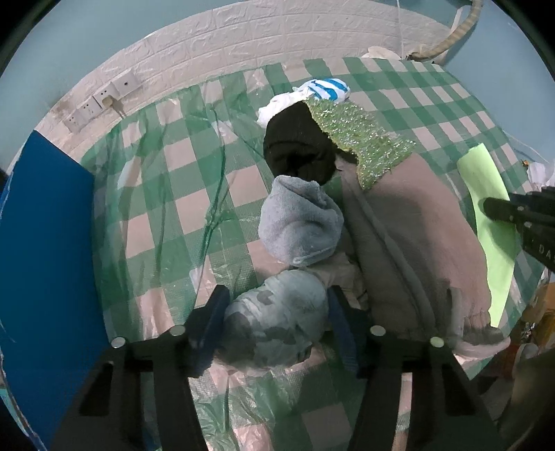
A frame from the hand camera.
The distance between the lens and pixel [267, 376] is 12.3 centimetres.
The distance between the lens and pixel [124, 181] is 16.4 centimetres.
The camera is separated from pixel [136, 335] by 12.4 centimetres.
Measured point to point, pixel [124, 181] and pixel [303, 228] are 17.6 centimetres apart.
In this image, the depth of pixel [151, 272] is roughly 14.5 centimetres.
